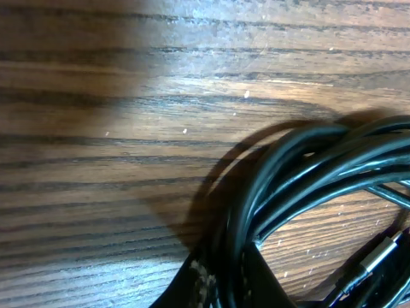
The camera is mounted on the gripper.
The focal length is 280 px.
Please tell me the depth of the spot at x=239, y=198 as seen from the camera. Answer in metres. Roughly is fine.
The camera is 0.09 m from the spot at x=239, y=198.
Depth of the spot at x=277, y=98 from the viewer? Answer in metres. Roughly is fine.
It's 0.08 m away.
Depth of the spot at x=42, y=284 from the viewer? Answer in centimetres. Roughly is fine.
8 cm, roughly.
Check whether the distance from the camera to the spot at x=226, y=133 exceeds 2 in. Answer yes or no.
yes
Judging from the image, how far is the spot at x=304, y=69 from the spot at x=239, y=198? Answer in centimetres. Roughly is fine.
Looks like 4 cm.
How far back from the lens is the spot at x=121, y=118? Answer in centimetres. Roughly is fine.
Depth: 7 cm.
